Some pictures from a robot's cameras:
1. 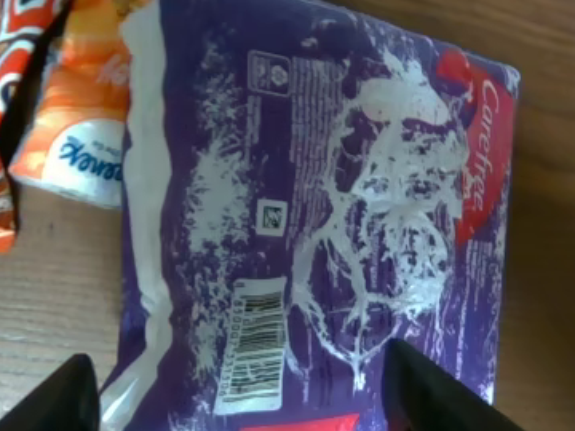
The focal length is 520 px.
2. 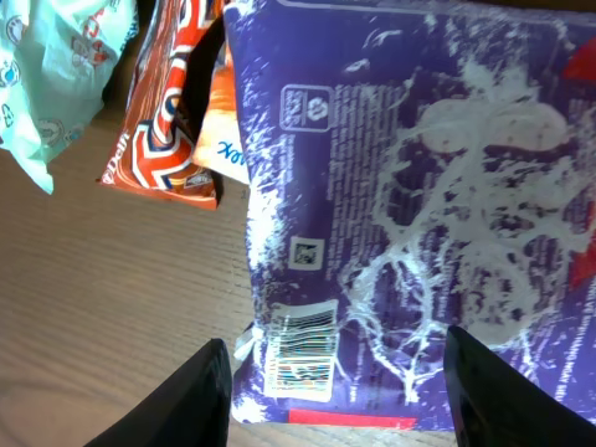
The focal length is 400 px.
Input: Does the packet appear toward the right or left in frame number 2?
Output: right
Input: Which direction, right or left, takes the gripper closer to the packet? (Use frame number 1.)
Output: left
